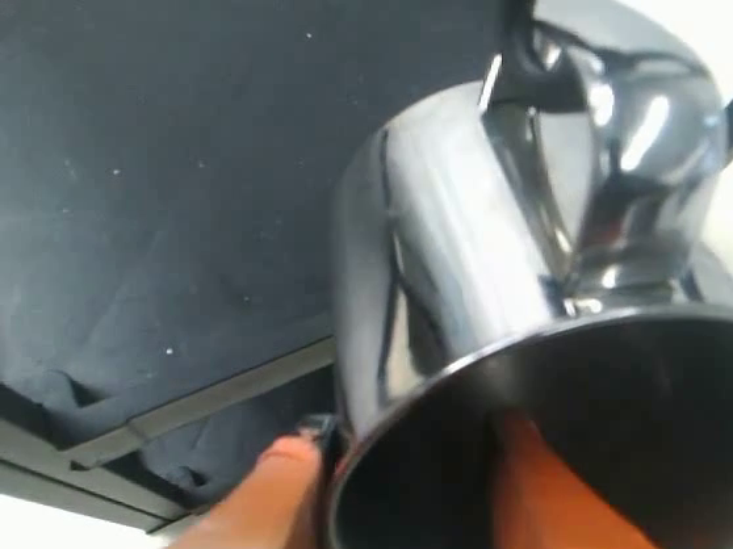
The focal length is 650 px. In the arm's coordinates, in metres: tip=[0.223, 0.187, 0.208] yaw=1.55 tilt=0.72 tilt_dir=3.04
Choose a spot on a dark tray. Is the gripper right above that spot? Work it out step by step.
Dark tray: pixel (158, 158)
Spot straight below the gripper: (405, 473)
Error right in the picture ≈ -0.076 m
Error up in the picture ≈ 0.095 m
Picture right, in the arm's axes = (cos(yaw), sin(yaw)) = (cos(1.55), sin(1.55)) = (0.021, 1.000)
Picture up, in the arm's axes = (-sin(yaw), cos(yaw)) = (-1.000, 0.021)
Move = error right * picture right + error up * picture up = -0.076 * (0.021, 1.000) + 0.095 * (-1.000, 0.021) = (-0.097, -0.074) m
Goal = tip + move = (0.223, 0.187) + (-0.097, -0.074) = (0.126, 0.113) m
Length of the move = sqrt((-0.097)^2 + (-0.074)^2) = 0.122 m
Lined up (within 0.02 m)? 0.122 >= 0.02, so no
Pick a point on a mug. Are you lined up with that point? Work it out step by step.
Mug: pixel (526, 262)
Spot straight below the gripper: (405, 473)
Error right in the picture ≈ 0.010 m
Error up in the picture ≈ 0.021 m
Picture right, in the arm's axes = (cos(yaw), sin(yaw)) = (cos(1.55), sin(1.55)) = (0.021, 1.000)
Picture up, in the arm's axes = (-sin(yaw), cos(yaw)) = (-1.000, 0.021)
Move = error right * picture right + error up * picture up = 0.010 * (0.021, 1.000) + 0.021 * (-1.000, 0.021) = (-0.021, 0.010) m
Goal = tip + move = (0.223, 0.187) + (-0.021, 0.010) = (0.202, 0.197) m
Length of the move = sqrt((-0.021)^2 + 0.010^2) = 0.023 m
Lined up (within 0.02 m)? 0.023 >= 0.02, so no
